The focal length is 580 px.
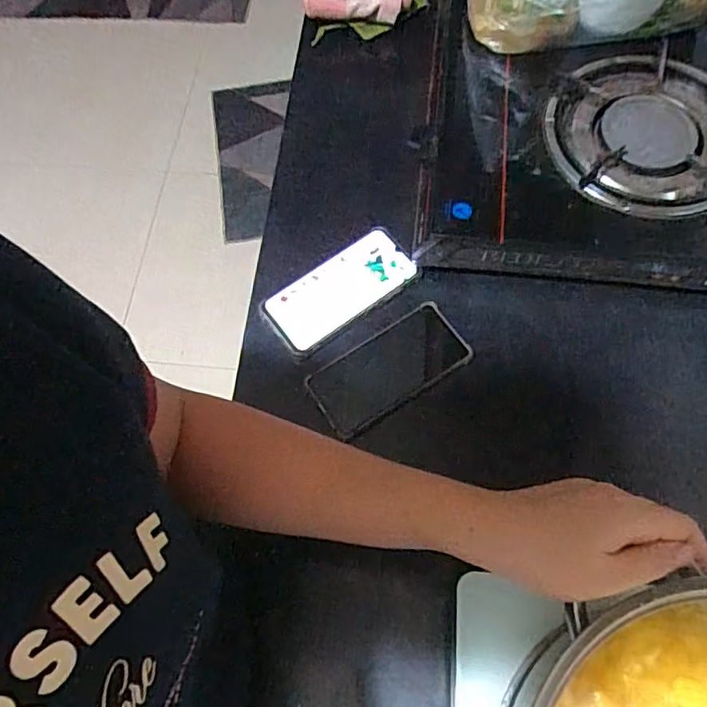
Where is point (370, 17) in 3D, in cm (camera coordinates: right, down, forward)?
(2.3, -44.7, 77.6)

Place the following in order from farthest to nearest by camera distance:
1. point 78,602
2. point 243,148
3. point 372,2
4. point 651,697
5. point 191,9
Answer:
point 191,9 > point 243,148 > point 372,2 > point 651,697 > point 78,602

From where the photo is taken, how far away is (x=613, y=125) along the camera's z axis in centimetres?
58.2

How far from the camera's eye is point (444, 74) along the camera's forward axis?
2.402 ft

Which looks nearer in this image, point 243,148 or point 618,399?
point 618,399

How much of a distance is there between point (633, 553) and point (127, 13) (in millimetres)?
2452

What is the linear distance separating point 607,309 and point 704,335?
9.4 centimetres

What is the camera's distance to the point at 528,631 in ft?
1.494

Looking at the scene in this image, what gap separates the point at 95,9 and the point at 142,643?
2.504 meters

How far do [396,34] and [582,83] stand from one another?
29.7 centimetres

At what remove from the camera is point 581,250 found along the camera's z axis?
0.554 meters

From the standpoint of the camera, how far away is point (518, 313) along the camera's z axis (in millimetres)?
627

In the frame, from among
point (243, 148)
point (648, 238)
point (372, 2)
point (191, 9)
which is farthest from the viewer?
point (191, 9)

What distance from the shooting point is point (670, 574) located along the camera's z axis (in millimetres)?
331

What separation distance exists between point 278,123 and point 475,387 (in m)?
1.362

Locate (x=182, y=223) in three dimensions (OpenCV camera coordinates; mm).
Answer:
(-504, -384, 1721)

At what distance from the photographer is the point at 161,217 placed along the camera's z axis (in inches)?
69.16

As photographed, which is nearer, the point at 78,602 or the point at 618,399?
the point at 78,602

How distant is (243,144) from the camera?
1.717m

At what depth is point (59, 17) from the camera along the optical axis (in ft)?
6.986

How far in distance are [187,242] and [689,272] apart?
1.404 metres

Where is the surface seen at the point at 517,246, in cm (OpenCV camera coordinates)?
(15.8, -10.3, 56.5)

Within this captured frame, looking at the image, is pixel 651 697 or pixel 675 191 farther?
pixel 675 191
